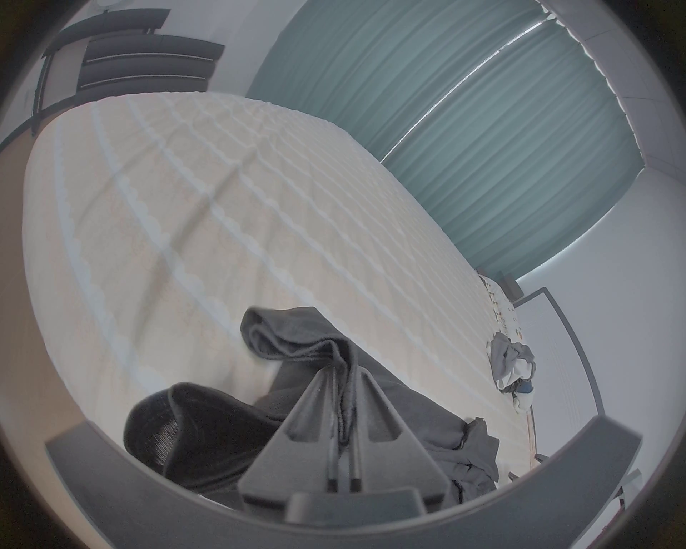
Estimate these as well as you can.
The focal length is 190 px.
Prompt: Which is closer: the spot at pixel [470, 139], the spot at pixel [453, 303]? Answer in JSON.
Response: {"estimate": "spot at pixel [453, 303]"}

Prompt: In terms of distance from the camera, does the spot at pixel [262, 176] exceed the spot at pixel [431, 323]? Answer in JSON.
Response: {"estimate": false}

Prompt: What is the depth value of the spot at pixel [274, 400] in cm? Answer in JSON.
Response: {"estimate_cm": 12}

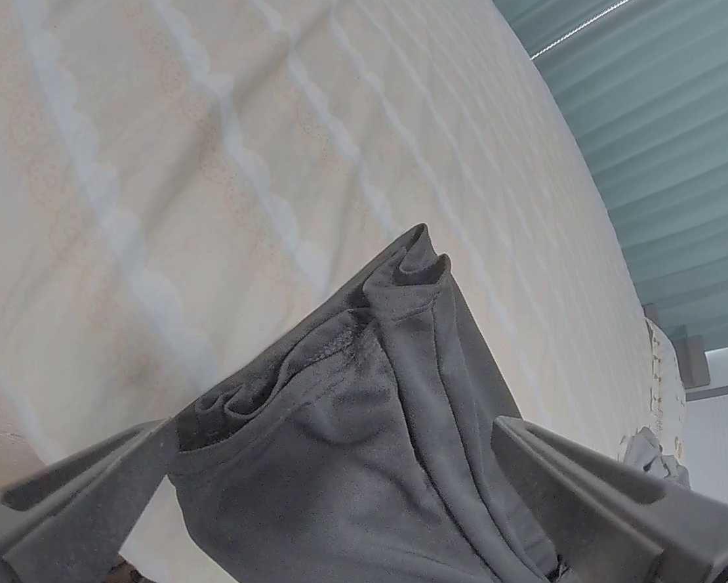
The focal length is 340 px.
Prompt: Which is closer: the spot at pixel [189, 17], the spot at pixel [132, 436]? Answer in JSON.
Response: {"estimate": "spot at pixel [132, 436]"}

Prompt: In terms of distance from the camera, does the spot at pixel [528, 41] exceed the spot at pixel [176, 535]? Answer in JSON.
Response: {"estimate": true}

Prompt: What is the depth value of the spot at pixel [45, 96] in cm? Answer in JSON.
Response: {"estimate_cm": 10}

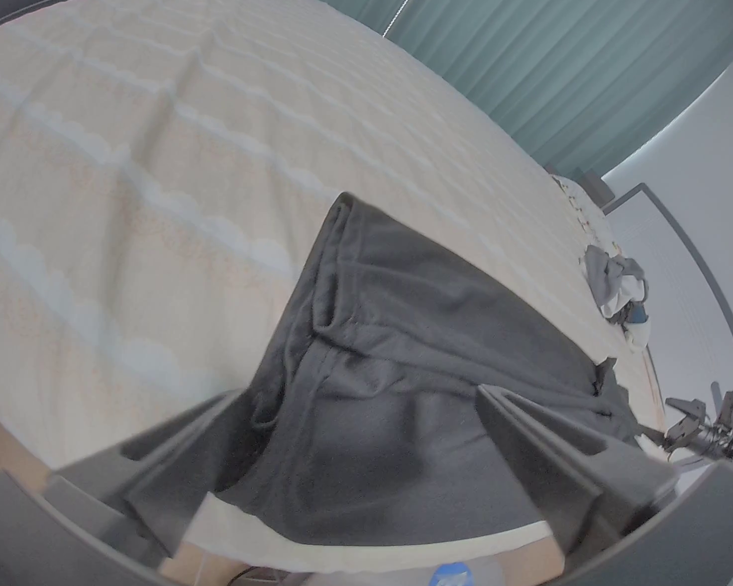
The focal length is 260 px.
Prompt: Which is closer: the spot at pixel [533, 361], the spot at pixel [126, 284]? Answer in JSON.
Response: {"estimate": "spot at pixel [126, 284]"}

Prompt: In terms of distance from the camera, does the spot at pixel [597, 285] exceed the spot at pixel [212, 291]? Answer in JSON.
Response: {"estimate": true}

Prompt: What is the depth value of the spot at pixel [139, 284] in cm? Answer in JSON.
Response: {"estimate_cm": 9}

